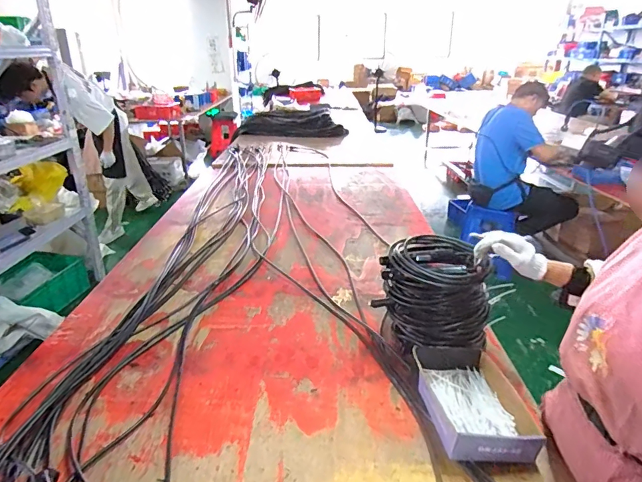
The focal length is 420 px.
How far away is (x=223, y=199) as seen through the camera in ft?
6.86

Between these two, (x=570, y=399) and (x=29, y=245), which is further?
(x=29, y=245)

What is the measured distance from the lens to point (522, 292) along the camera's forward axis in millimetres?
2592

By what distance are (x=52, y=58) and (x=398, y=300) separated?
7.383 feet

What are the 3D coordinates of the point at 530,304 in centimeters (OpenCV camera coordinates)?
(119.8, 35.8, 253.4)

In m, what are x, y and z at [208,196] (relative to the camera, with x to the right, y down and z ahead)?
(-0.587, -0.232, 2.126)

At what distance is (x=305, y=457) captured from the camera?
84.6 cm

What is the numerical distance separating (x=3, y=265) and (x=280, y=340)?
1596 mm

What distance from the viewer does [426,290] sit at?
103.9 cm

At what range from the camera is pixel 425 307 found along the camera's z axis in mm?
1041

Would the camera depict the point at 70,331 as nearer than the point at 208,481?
No

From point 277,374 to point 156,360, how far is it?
12.26 inches

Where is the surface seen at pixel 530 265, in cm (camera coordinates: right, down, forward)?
(43.1, 4.8, 90.5)

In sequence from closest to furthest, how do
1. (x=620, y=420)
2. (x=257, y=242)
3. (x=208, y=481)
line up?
(x=620, y=420)
(x=208, y=481)
(x=257, y=242)

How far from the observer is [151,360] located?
42.03 inches

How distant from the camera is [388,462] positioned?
0.84m

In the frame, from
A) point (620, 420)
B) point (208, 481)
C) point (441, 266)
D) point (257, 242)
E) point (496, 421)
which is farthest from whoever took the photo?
point (257, 242)

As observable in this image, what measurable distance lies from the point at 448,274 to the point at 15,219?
2111mm

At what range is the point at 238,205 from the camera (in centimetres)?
200.7

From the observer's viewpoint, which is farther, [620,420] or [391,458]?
[391,458]

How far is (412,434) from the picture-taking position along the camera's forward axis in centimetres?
88.9

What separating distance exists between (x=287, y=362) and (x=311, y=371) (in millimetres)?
71

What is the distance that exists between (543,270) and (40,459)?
1.06m
